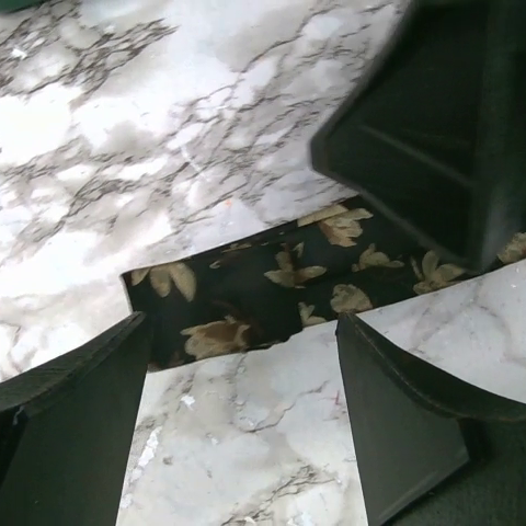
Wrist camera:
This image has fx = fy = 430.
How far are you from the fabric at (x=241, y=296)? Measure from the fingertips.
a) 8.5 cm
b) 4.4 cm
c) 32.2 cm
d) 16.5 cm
b
